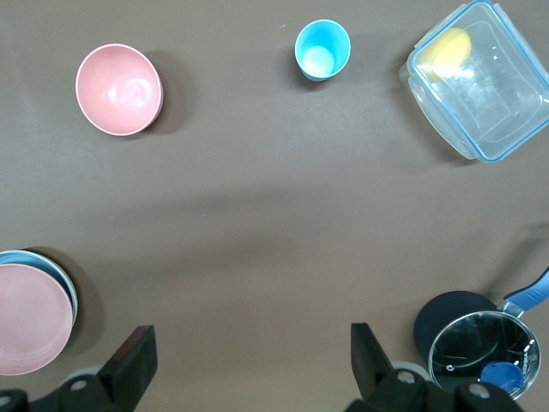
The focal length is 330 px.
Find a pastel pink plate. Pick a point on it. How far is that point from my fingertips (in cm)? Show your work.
Where the fingertips would meet: at (254, 328), depth ≈ 16.4 cm
Pastel pink plate: at (118, 85), depth ≈ 54.0 cm
Forward = object depth - fingertip depth = 54.0 - 16.4 = 37.6 cm
Right of the fingertips ≈ -24.8 cm
Down from the fingertips ≈ -26.0 cm
Distance = sqrt(forward^2 + right^2 + down^2) = sqrt(37.6^2 + (-24.8)^2 + (-26.0)^2) = 52.0 cm
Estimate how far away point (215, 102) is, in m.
0.555
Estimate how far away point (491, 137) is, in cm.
47.9
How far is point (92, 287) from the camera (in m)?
0.623
